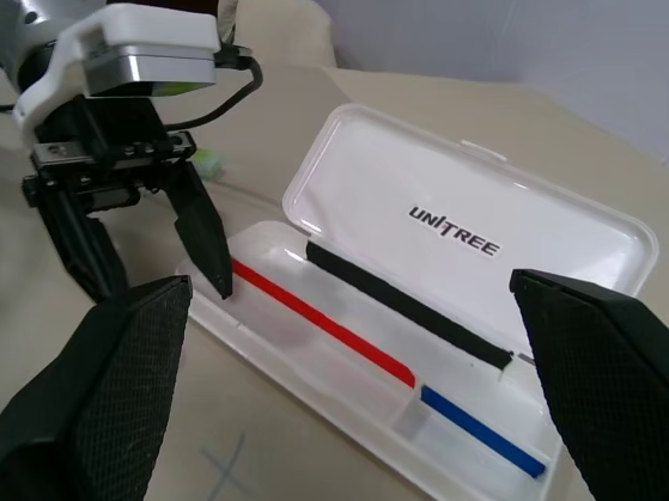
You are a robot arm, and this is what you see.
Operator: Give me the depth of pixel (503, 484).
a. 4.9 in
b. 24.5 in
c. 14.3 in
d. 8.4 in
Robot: d. 8.4 in
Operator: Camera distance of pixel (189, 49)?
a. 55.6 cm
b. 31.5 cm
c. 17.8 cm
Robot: c. 17.8 cm
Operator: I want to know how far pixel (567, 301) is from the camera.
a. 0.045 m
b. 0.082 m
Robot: b. 0.082 m
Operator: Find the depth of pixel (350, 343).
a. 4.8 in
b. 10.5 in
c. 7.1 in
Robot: b. 10.5 in
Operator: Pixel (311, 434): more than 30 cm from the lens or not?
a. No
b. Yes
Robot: a. No
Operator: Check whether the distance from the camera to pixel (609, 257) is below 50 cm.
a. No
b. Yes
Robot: b. Yes
